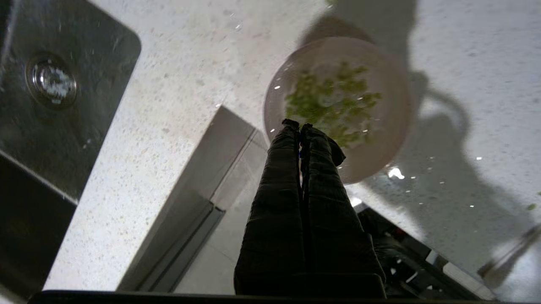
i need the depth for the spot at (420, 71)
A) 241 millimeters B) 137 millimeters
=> A
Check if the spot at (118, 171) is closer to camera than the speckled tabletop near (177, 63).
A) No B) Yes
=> A
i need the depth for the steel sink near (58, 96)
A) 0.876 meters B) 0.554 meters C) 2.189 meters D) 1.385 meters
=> B
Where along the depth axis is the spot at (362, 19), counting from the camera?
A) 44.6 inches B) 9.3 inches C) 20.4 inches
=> B
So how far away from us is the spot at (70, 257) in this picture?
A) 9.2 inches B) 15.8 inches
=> B
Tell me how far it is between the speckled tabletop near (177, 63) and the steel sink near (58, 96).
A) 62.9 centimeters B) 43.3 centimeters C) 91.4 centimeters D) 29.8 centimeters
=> B
